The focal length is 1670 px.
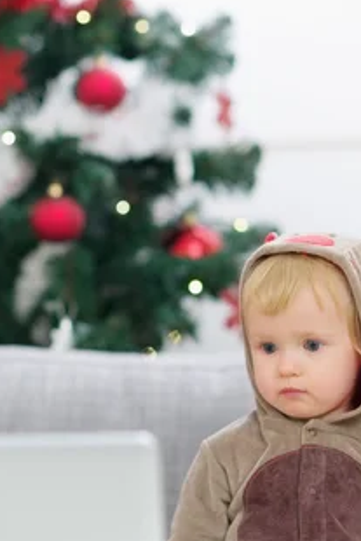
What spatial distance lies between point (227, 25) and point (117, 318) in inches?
26.2

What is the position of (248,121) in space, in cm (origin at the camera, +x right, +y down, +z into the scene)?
(17, -38, 426)

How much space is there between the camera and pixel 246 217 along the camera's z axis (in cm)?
424

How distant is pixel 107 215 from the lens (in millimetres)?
3532

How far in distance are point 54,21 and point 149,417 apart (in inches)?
51.2

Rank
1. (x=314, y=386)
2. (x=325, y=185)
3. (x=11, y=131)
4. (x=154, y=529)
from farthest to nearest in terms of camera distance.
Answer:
(x=325, y=185) > (x=11, y=131) > (x=314, y=386) > (x=154, y=529)

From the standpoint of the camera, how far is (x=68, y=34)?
137 inches

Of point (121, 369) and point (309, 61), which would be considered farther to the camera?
point (309, 61)

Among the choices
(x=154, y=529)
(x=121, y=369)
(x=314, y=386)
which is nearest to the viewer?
(x=154, y=529)

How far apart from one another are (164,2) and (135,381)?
6.44ft

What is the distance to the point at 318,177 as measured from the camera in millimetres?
4232

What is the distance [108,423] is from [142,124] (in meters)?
1.11

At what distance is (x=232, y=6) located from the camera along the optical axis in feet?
14.0

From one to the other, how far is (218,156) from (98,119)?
0.88 feet

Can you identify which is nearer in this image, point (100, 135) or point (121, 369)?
point (121, 369)

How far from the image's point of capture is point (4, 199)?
3397 mm

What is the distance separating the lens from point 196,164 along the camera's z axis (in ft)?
11.4

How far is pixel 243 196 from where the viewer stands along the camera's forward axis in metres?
4.13

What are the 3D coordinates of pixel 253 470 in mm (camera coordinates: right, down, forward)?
(94, 256, 2138)

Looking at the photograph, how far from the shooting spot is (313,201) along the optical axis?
4.23 metres

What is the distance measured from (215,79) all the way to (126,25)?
0.70 m

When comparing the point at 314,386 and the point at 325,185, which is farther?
the point at 325,185

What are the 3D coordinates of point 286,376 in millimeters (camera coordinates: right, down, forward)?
(135, 133, 2110)
